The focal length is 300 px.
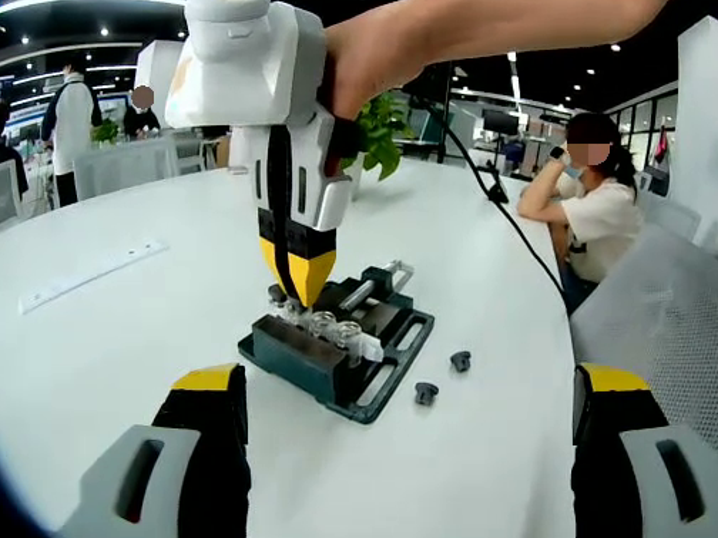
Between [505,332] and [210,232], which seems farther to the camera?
[210,232]

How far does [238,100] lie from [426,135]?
1.88 metres

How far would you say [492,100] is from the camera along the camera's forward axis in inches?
196.17

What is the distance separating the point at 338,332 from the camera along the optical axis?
0.22 metres

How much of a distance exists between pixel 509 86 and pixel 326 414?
22.077ft

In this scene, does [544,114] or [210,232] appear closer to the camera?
[210,232]

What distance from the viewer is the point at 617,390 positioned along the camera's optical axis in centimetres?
6.5

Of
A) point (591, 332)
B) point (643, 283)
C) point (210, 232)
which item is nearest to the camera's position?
point (643, 283)

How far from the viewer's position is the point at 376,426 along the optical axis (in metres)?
0.20

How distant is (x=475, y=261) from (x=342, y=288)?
258 millimetres

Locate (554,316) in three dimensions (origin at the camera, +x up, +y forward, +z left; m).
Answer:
(-0.066, 0.323, -0.245)

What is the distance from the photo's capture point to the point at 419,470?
164mm

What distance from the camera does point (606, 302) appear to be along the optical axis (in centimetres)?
26.2

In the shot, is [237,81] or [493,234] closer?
[237,81]

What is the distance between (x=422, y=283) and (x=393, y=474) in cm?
26.5

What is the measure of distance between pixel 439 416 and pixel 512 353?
0.12 m

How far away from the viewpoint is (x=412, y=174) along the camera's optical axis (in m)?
1.24

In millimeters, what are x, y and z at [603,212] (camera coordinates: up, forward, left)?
(144, 620, -663)

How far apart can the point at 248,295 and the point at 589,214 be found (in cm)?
82.6

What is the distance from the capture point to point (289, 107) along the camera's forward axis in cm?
12.4

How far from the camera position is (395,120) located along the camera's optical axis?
64.2cm

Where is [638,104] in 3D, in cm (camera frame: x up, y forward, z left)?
(273.5, 284.6, -463.7)

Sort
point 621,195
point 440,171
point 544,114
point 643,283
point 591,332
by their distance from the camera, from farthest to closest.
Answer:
point 544,114 > point 440,171 > point 621,195 > point 591,332 > point 643,283
